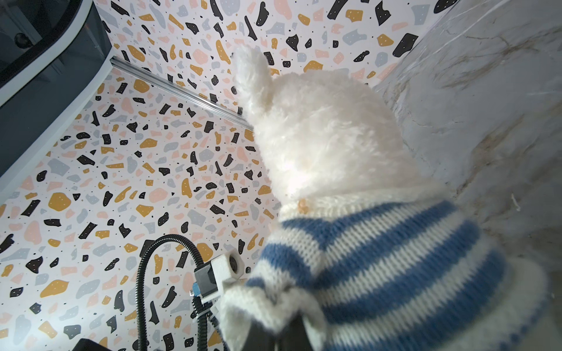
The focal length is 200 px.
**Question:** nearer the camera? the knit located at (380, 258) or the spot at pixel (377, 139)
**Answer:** The knit located at (380, 258).

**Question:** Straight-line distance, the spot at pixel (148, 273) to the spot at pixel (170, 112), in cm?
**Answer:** Best guess: 59.9 cm.

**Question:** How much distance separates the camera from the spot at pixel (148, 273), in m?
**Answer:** The depth is 0.659 m.

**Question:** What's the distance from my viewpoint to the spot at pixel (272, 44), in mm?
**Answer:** 603 mm or so.

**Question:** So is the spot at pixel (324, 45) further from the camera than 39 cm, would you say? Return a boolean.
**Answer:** true

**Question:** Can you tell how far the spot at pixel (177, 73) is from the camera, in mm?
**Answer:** Roughly 812 mm.

